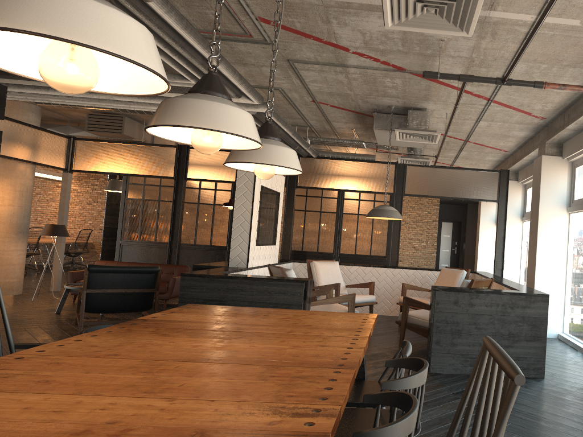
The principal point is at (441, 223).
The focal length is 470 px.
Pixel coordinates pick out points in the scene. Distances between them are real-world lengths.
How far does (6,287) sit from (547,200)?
8.57m

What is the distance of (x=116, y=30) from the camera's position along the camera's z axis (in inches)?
35.0

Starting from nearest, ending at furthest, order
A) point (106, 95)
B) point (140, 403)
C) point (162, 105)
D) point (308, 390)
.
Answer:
point (140, 403) → point (308, 390) → point (162, 105) → point (106, 95)

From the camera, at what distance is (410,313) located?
544 cm

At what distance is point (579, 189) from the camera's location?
6.82 m

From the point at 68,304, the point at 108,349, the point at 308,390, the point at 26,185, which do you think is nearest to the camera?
the point at 308,390

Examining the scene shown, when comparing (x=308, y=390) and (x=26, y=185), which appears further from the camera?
(x=26, y=185)

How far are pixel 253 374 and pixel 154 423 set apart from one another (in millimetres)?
436

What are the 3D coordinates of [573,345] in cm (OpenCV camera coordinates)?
(176, 162, 629)

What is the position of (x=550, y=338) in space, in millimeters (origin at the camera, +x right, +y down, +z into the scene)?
(1579, 1669, 6868)

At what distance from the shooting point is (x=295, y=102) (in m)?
6.63

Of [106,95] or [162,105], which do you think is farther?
[106,95]

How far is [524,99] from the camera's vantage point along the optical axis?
5.85m

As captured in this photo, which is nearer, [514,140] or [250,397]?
[250,397]

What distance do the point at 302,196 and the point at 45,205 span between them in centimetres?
853

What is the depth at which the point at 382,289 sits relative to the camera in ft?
26.2

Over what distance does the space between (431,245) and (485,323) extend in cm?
900

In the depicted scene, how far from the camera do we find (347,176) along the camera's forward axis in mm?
8776

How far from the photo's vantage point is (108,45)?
86 centimetres

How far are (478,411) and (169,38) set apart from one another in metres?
3.87

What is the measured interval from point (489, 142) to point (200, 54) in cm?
513

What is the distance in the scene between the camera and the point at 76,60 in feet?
3.05

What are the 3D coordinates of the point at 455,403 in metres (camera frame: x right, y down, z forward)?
(0.12, 1.43, 3.75)
